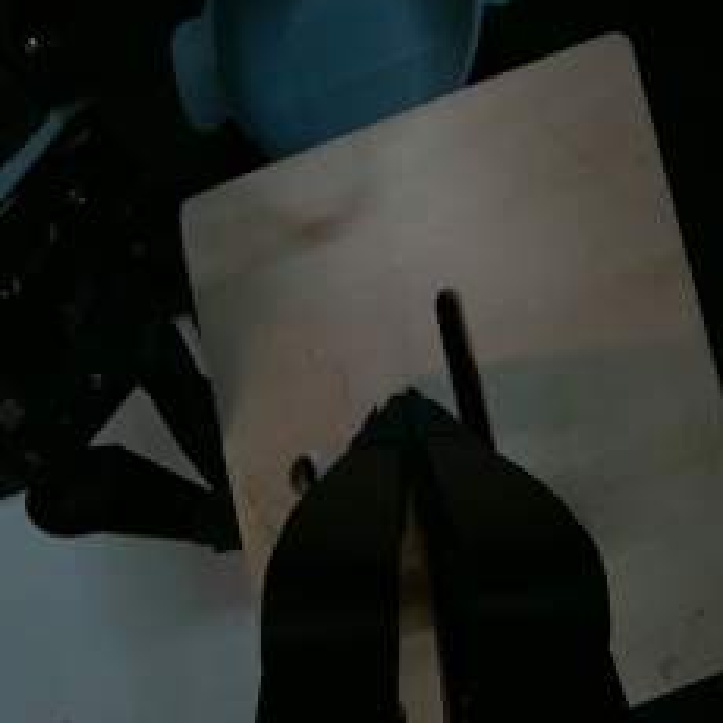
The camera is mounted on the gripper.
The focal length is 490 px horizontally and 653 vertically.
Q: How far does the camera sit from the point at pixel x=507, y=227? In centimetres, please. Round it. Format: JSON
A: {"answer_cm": 14}
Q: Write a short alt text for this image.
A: Dark gripper over a pale wooden board
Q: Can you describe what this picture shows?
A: In a dimly lit scene, a dark two-fingered gripper is over a pale wooden board with a slot in it, with a blue-grey bowl-like container at the top and dark objects to the left.
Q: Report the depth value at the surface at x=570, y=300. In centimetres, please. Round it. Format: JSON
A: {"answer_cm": 14}
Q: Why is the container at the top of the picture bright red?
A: It isn't bright red; it looks blue-grey.
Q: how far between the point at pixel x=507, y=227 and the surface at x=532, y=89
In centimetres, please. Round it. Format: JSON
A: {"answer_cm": 3}
